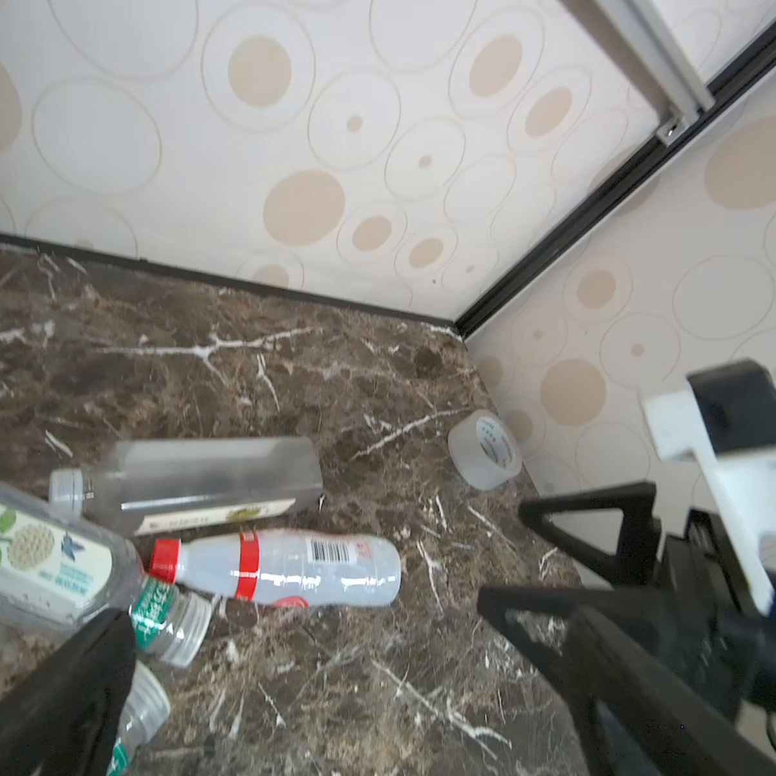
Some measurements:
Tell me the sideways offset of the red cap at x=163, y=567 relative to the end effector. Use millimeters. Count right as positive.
-128

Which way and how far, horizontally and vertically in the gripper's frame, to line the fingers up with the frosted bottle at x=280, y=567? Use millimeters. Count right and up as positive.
-48, -179

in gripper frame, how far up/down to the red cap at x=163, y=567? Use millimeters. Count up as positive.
-159

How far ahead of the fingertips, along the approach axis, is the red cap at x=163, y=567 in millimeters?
164

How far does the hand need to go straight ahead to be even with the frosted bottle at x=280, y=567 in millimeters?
181

